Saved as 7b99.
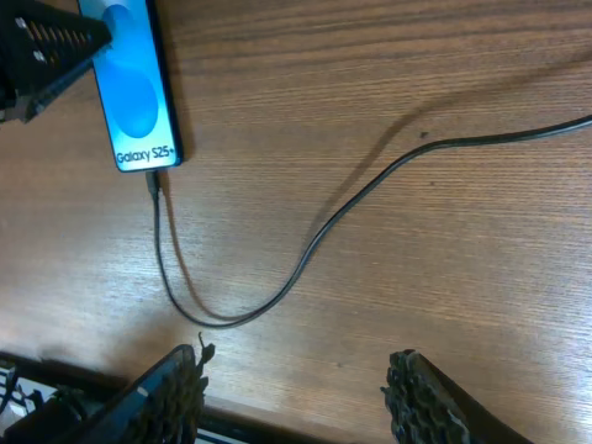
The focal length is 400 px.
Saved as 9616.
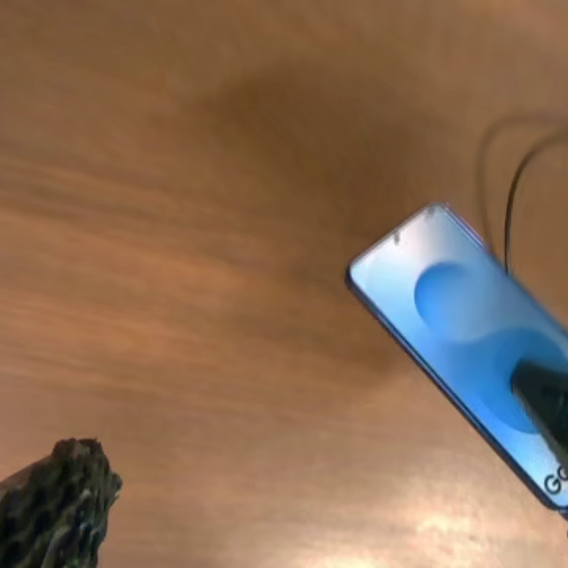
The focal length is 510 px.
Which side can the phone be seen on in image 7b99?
Left.
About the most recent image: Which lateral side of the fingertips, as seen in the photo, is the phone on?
Right.
